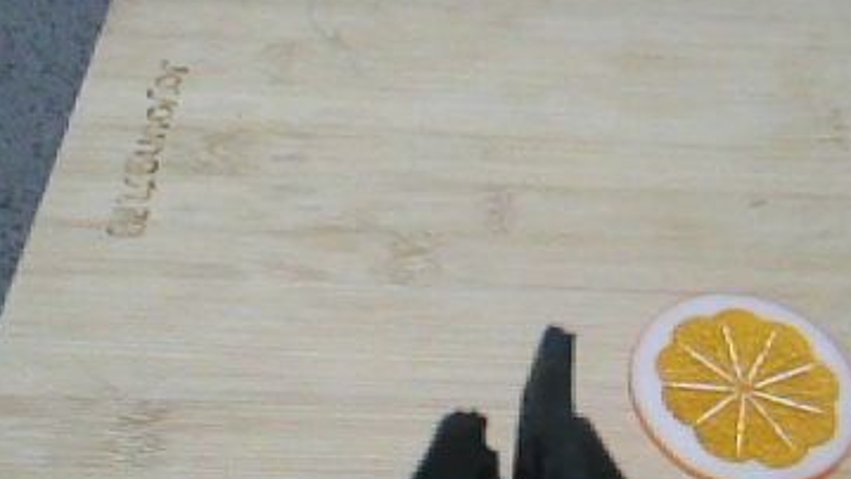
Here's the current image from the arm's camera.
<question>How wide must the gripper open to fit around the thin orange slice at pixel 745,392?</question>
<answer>5.8 centimetres</answer>
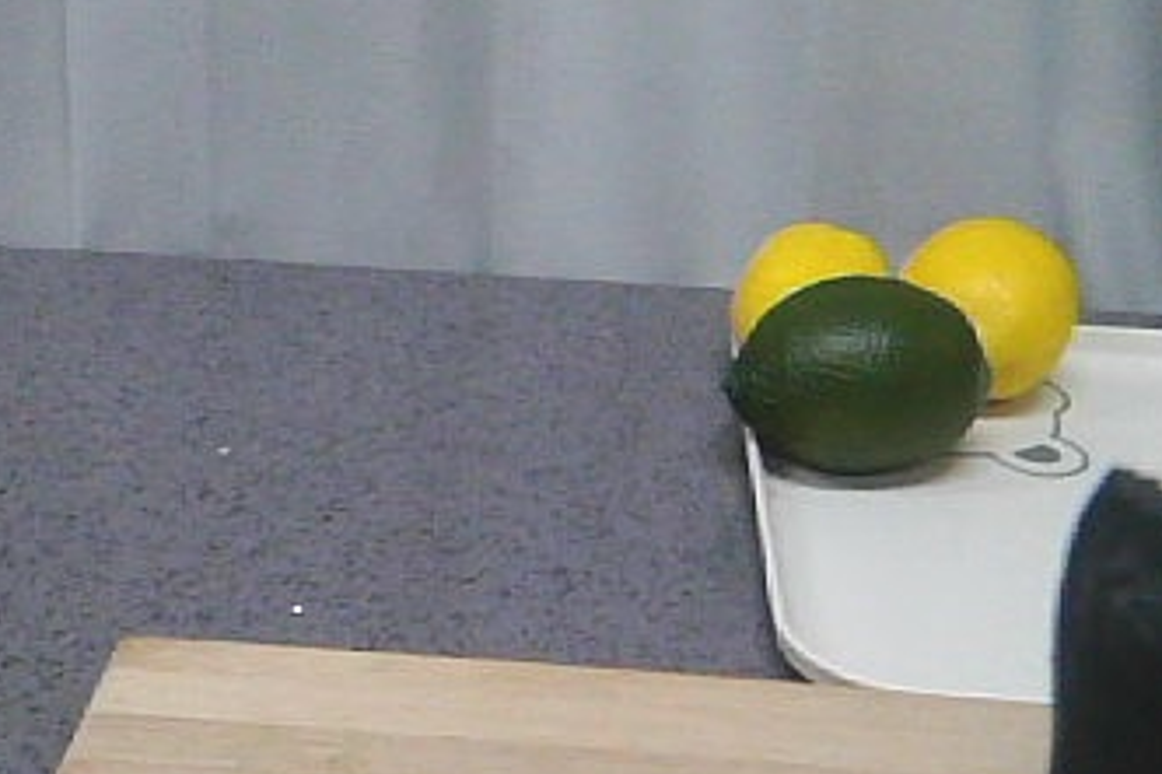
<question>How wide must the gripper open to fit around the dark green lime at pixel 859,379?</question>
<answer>7.6 centimetres</answer>
